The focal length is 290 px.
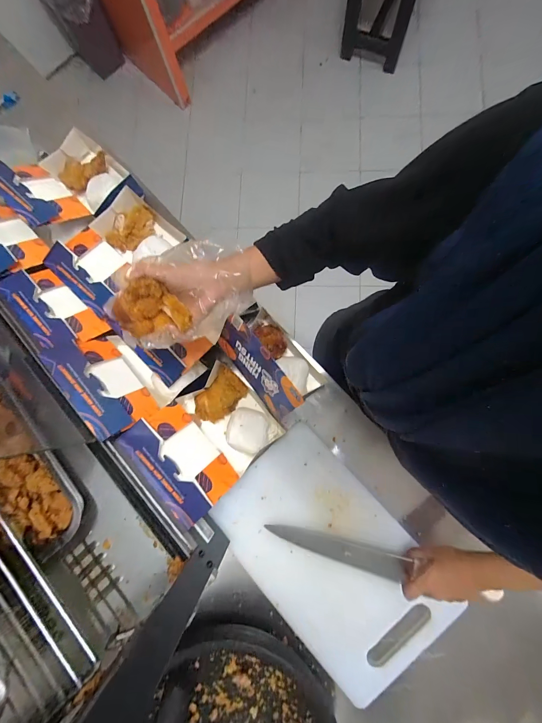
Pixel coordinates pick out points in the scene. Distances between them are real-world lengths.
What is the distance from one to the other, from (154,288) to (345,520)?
479 mm

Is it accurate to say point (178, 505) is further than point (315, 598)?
No

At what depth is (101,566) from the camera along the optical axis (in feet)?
1.360

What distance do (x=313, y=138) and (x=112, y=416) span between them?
122.3cm

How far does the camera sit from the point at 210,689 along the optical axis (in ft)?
1.528

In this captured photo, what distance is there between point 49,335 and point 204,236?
151.8 cm

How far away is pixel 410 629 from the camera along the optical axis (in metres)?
0.485

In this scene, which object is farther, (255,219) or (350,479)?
(255,219)

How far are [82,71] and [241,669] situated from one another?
8.662 ft

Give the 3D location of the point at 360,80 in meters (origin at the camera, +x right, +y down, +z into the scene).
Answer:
(0.319, -1.003, 1.040)

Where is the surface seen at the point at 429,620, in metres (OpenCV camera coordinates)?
(0.261, 0.427, 0.481)

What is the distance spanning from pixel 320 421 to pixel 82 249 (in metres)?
0.547

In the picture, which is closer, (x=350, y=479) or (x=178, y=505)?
(x=178, y=505)

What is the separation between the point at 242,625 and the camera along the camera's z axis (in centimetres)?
48.6

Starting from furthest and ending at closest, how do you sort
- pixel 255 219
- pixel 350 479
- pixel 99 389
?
pixel 255 219
pixel 350 479
pixel 99 389

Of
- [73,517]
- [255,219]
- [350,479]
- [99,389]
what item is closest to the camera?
[73,517]

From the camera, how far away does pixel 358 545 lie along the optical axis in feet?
1.619

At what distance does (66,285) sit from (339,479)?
1.991 ft

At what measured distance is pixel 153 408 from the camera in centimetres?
49.4

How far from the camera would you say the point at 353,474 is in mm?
519

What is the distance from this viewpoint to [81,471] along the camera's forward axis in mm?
430

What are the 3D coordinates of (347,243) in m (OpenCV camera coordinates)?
(0.097, -0.150, 0.371)

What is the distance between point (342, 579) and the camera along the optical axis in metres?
0.497
